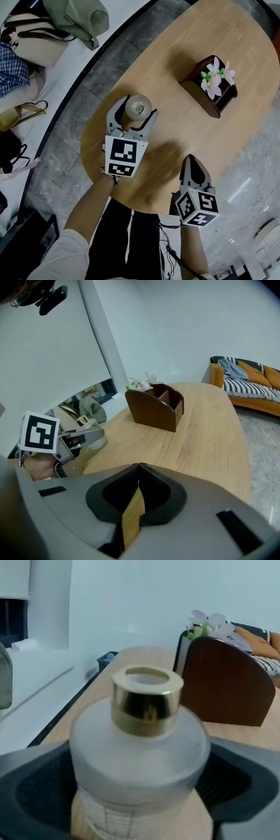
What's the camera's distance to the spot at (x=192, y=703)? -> approximately 0.235 m
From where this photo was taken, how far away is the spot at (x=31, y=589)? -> approximately 0.521 m
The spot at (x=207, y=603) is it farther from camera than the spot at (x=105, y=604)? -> yep
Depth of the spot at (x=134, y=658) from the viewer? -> approximately 0.473 m
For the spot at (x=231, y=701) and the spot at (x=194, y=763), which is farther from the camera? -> the spot at (x=231, y=701)
